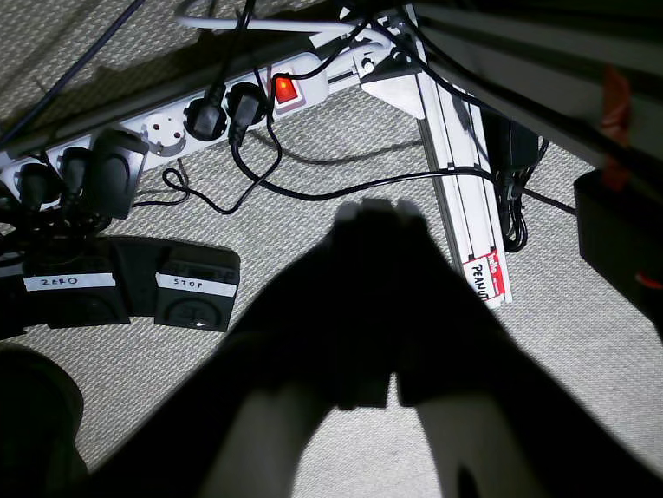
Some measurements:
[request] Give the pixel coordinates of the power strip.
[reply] x=172, y=132
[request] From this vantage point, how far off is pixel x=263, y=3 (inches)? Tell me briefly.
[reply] 19 inches, roughly.
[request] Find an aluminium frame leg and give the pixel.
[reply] x=463, y=181
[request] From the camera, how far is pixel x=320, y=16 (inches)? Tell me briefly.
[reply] 19 inches or so.
